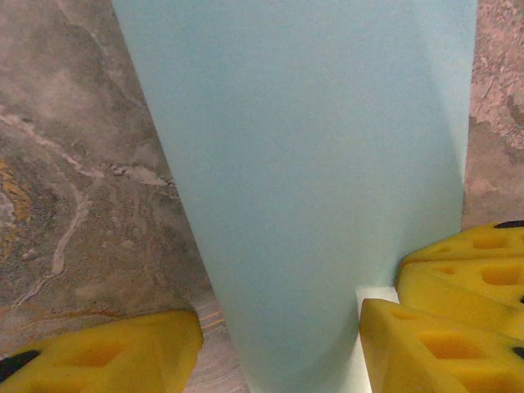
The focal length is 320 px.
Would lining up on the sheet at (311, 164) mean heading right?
yes

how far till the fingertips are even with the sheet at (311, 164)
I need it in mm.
9 mm

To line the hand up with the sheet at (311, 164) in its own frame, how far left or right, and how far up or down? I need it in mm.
right: 10 mm; up: 44 mm

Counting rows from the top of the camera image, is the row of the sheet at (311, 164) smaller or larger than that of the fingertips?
smaller

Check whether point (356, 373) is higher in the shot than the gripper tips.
no

